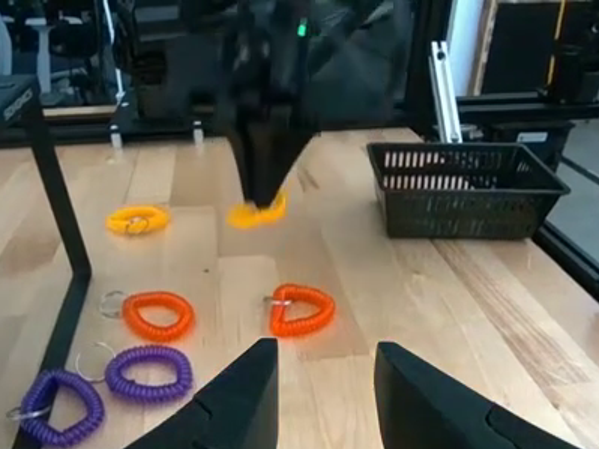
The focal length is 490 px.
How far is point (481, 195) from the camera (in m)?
0.400
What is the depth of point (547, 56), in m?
0.729
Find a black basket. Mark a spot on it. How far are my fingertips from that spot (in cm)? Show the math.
Where the fingertips would meet: at (322, 359), depth ≈ 11.0 cm
Black basket: at (442, 177), depth ≈ 49.5 cm
Forward = object depth - fingertip depth = 49.5 - 11.0 = 38.5 cm
Right of the fingertips ≈ 15.8 cm
Down from the fingertips ≈ -11.8 cm
Total distance = sqrt(forward^2 + right^2 + down^2) = sqrt(38.5^2 + 15.8^2 + (-11.8)^2) = 43.3 cm
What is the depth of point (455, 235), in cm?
42.9
